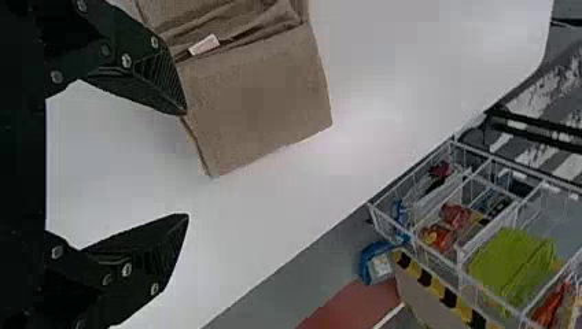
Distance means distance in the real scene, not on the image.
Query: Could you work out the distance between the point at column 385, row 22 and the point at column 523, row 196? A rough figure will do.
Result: 259 centimeters
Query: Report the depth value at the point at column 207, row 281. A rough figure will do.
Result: 45 centimeters
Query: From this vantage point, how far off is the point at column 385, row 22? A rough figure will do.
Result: 42 centimeters
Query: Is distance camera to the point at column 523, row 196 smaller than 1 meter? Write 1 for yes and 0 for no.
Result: 0
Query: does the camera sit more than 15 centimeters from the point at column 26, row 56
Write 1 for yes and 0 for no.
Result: 0
